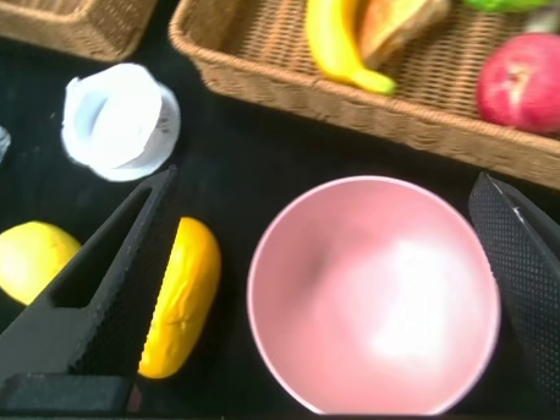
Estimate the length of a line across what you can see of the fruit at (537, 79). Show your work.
Real size ≈ 6.0 cm
Edges: (526, 130), (548, 35)
Apparent size = √((548 - 526)² + (130 - 35)²) = 98 px
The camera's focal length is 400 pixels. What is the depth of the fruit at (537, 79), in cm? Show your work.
Distance = focal length × real size / apparent size = 400 × 6.0 / 98 = 24.5 cm
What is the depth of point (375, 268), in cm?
30.3
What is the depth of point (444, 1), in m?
0.286
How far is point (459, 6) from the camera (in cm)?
33.6
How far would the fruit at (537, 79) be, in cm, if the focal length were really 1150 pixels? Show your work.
Distance = focal length × real size / apparent size = 1150 × 6.0 / 98 = 70.4 cm
